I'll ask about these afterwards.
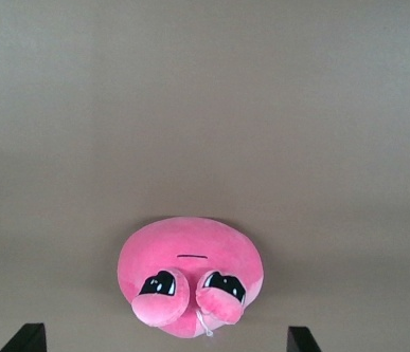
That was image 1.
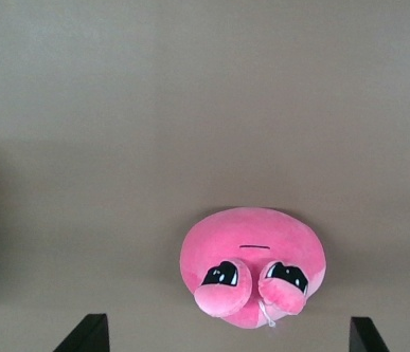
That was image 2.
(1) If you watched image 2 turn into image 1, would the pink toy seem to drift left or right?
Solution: left
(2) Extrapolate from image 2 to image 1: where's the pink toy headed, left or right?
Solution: left
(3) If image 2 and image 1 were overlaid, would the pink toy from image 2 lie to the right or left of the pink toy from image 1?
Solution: right
